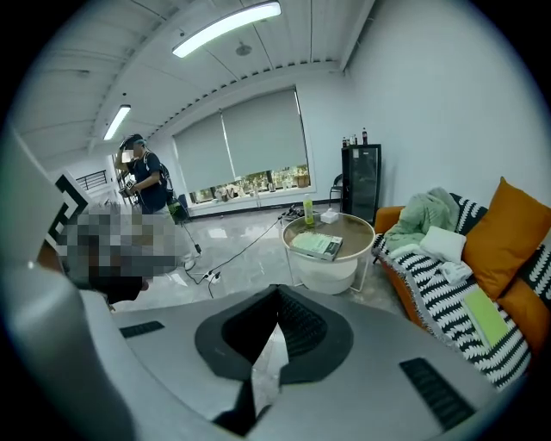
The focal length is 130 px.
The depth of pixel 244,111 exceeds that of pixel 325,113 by 0.33 meters.
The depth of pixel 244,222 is 2.52 meters.
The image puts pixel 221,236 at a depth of 2.12 meters.
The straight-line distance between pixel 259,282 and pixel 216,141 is 3.27 meters.
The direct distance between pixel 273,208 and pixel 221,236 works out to 1.33 meters.
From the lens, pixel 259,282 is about 1.08 meters away.
